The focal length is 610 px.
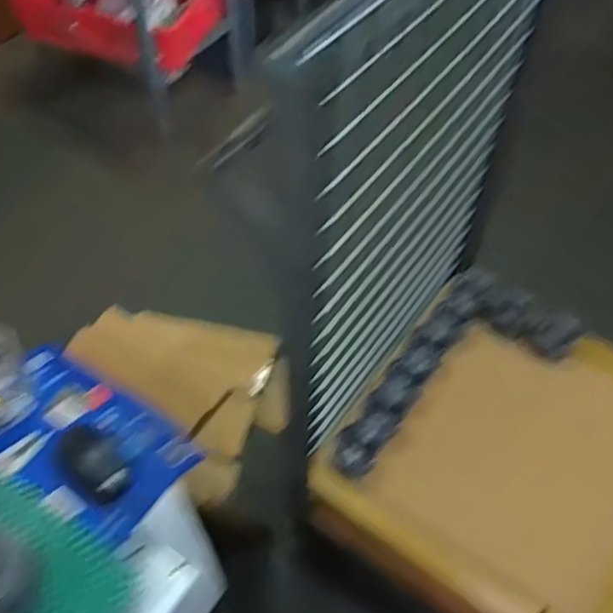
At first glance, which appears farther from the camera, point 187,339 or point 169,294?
point 169,294

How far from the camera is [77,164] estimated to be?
2.16 meters

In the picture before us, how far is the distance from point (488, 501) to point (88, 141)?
1.80 meters

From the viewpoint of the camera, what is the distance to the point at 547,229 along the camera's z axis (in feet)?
7.59

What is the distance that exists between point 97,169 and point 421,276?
4.140 feet

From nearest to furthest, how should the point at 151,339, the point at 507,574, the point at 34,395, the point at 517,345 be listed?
the point at 34,395 < the point at 507,574 < the point at 517,345 < the point at 151,339

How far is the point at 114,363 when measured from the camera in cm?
172.9

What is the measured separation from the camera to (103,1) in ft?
7.49

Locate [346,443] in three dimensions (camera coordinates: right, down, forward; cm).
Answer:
(7.9, 27.0, 121.0)

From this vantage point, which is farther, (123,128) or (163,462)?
(123,128)

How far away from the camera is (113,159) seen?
2171mm

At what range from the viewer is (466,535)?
48.43 inches

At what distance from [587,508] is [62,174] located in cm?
189.8

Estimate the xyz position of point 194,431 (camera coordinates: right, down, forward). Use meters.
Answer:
(-0.304, 0.339, 1.639)

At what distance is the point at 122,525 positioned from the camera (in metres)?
0.72

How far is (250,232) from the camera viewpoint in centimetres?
206.9

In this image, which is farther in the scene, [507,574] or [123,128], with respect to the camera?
[123,128]

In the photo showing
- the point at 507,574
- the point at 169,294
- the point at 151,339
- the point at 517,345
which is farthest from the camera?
the point at 169,294

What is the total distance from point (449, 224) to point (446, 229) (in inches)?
0.58

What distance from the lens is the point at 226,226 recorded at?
207.1 centimetres

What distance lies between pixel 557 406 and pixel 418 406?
27.0cm

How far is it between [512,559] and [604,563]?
15.6 centimetres

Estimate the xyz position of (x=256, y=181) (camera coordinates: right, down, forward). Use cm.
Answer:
(-16.8, -41.5, 205.6)
